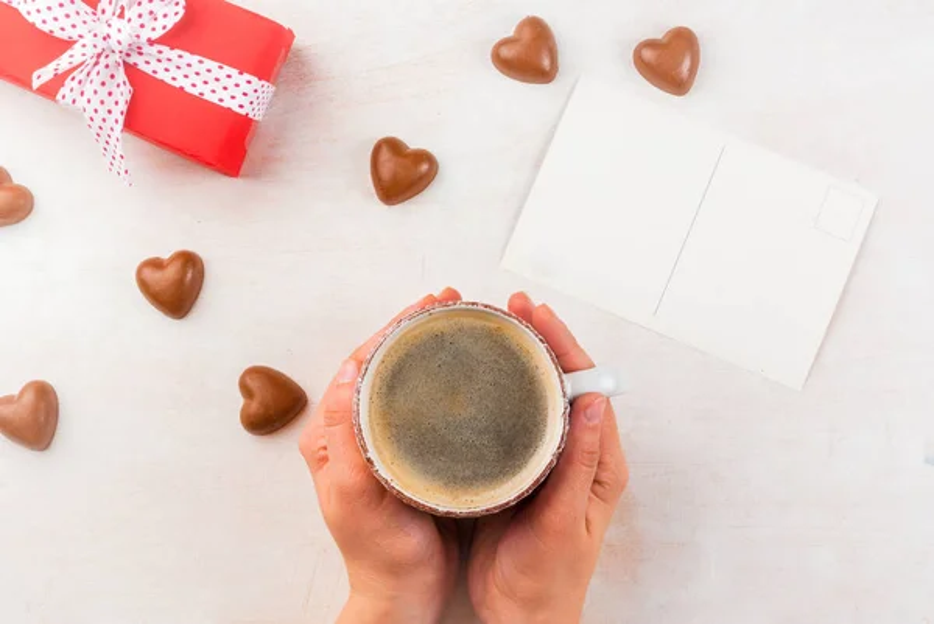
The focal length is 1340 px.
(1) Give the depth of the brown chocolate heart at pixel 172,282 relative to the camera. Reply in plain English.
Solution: Measured from the camera, the brown chocolate heart at pixel 172,282 is 64.6 centimeters away.
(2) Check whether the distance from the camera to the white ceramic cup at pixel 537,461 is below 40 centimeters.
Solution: No.
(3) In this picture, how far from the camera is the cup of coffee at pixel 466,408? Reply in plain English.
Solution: Measured from the camera, the cup of coffee at pixel 466,408 is 52.8 centimeters away.
